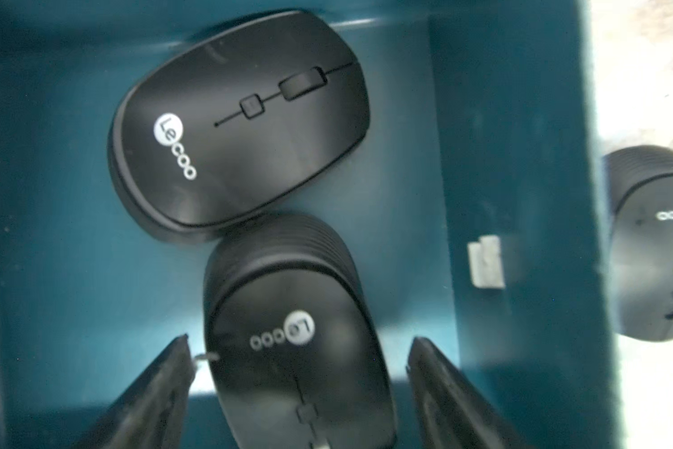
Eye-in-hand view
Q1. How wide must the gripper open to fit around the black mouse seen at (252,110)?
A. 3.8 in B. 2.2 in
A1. B

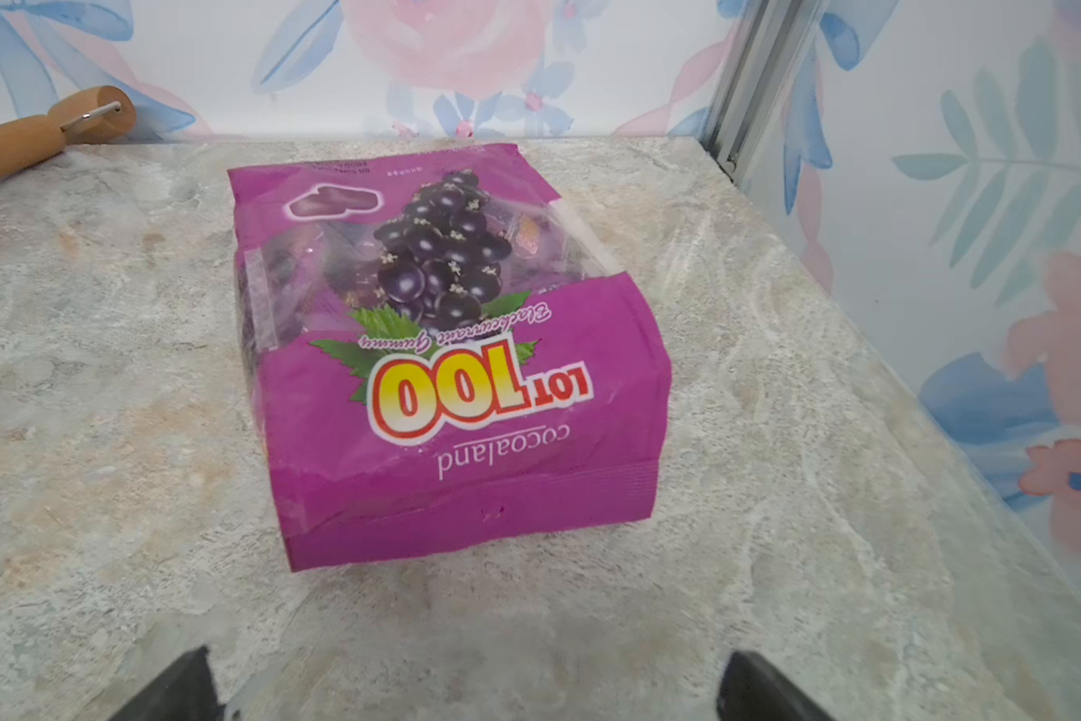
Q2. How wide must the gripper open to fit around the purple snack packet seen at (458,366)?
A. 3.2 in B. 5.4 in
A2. B

